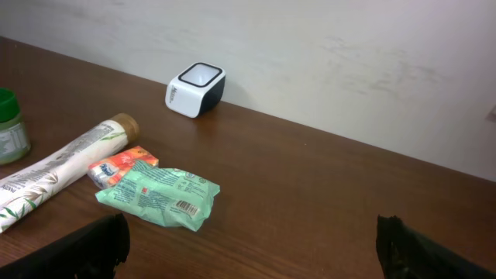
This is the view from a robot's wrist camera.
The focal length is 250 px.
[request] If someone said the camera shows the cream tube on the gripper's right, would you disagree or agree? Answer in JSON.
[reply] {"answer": "disagree"}
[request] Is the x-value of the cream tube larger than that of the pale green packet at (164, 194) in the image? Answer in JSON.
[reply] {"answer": "no"}
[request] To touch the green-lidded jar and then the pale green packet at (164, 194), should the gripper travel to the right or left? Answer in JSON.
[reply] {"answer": "right"}
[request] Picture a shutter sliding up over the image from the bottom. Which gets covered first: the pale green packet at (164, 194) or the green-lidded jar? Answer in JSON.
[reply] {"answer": "the pale green packet"}
